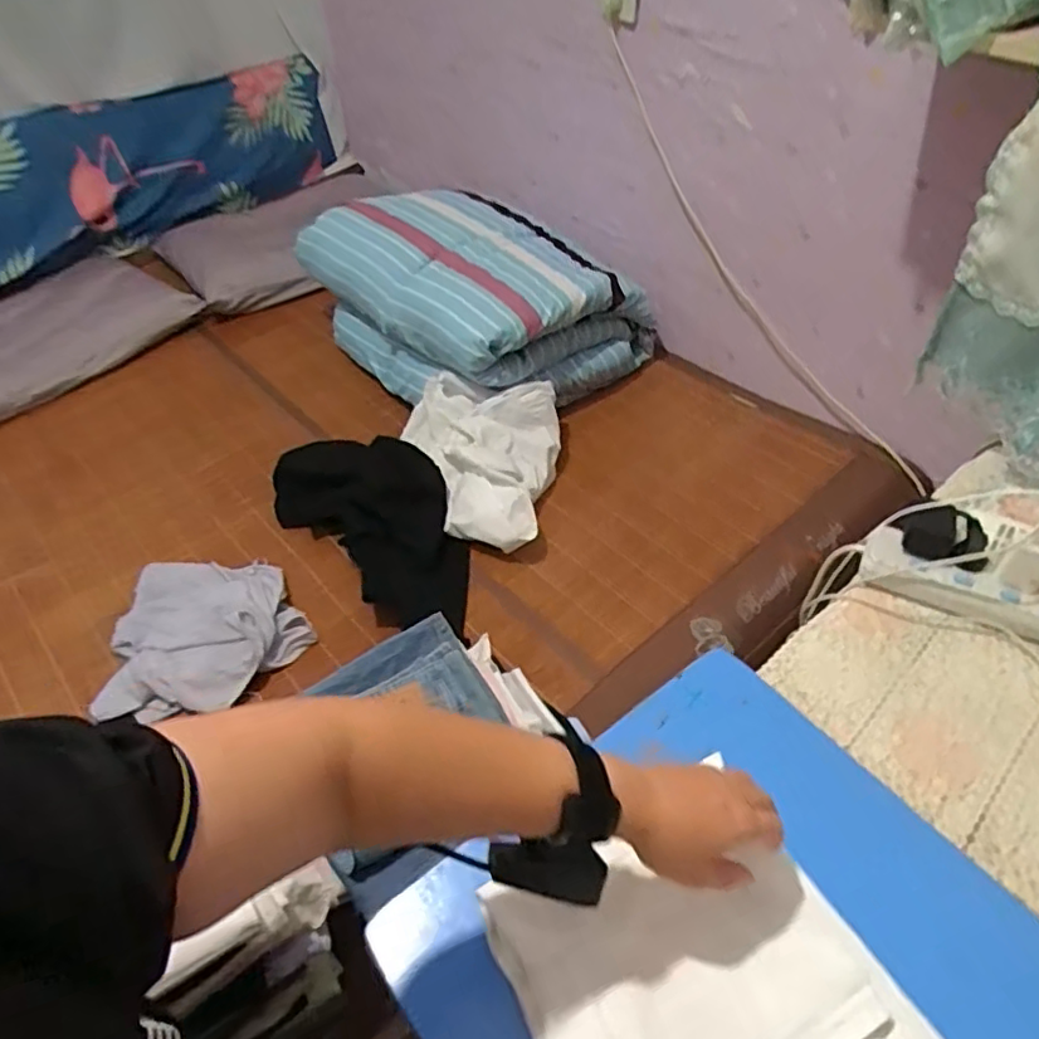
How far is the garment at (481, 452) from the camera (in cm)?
126.7
